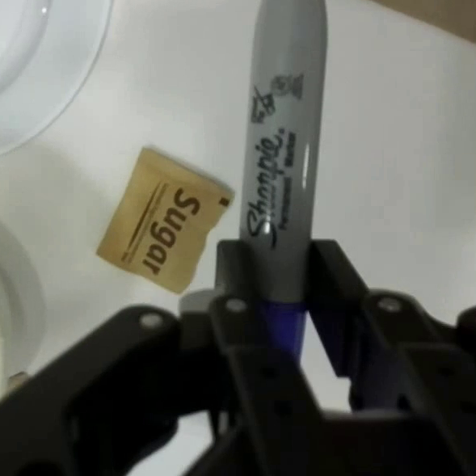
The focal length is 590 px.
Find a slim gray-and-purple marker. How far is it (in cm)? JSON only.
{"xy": [283, 107], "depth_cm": 15.4}
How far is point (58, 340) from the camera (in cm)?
31.9
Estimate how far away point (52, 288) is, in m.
0.31
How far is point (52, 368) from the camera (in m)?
0.11
